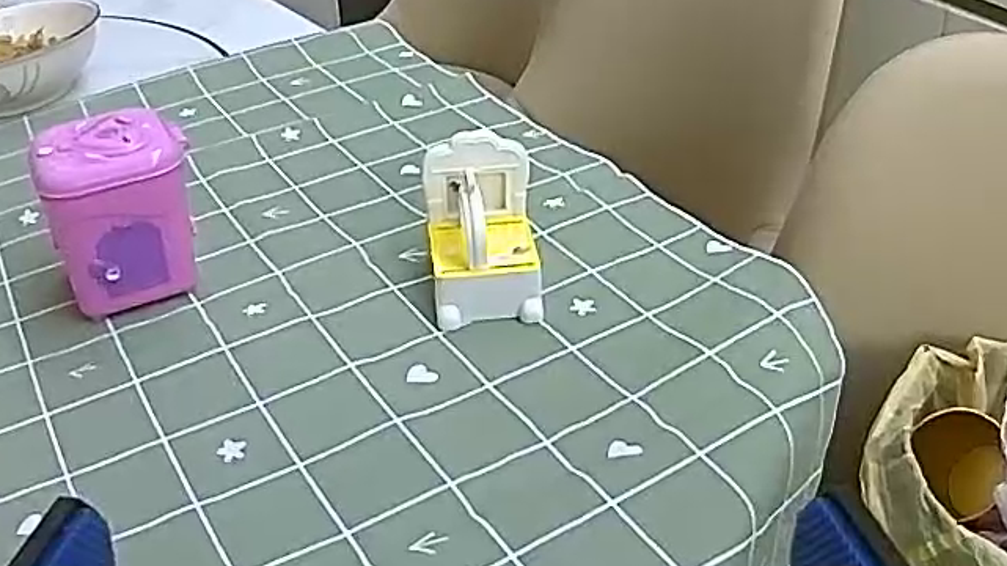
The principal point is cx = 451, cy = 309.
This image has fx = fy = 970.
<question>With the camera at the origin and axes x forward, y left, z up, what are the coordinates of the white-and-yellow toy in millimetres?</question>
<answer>(489, -20, -8)</answer>
